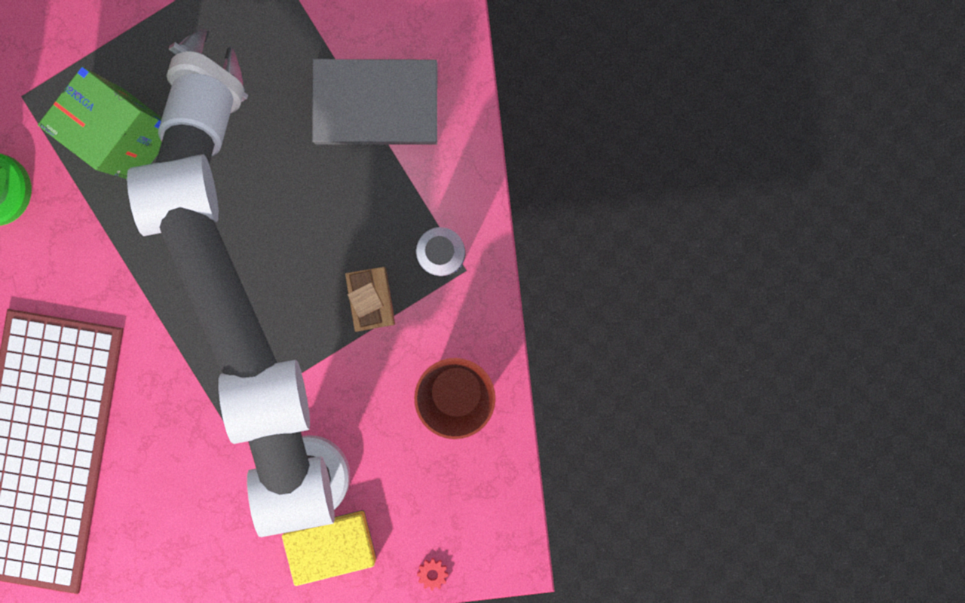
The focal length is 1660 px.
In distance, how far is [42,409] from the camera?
6.059 feet

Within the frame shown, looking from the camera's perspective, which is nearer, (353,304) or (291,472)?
(291,472)

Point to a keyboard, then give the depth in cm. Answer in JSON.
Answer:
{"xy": [51, 443], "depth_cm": 184.4}

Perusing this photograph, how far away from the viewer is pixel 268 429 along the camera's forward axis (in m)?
1.595

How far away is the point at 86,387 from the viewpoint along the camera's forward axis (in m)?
1.846

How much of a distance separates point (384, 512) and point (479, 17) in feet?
1.853

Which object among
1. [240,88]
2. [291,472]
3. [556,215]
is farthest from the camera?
[556,215]

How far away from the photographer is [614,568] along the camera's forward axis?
248.7 centimetres

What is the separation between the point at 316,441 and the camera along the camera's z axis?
182.7cm

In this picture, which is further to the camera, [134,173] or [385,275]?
[385,275]

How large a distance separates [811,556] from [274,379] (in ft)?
3.855

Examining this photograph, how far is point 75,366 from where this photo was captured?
6.047 feet

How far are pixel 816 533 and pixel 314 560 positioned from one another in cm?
95.5

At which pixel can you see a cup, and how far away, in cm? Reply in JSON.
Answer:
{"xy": [454, 398], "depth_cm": 185.7}

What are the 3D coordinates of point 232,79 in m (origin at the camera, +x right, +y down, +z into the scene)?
(-0.262, -0.232, 1.738)

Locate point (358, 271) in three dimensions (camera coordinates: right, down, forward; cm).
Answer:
(-13.6, -3.3, 182.1)

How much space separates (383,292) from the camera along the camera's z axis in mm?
1821

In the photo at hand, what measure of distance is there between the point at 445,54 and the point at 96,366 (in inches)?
20.57

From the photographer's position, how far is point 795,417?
2484mm
